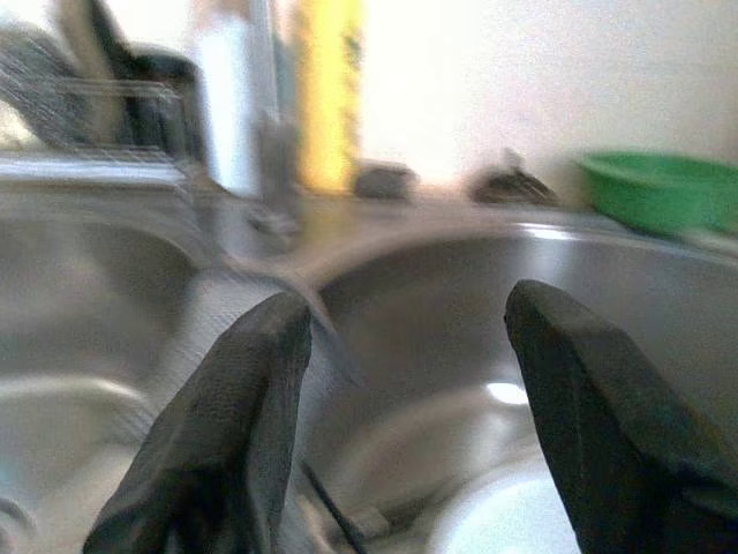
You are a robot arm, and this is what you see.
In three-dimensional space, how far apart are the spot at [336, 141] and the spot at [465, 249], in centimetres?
14 cm
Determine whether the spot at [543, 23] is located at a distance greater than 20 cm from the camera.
Yes
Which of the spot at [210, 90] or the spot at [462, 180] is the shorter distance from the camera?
The spot at [210, 90]
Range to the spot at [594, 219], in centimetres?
39 cm
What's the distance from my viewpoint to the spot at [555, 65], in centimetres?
42 cm
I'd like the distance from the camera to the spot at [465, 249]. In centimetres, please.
37 cm
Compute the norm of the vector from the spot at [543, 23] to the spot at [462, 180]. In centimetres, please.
15 cm
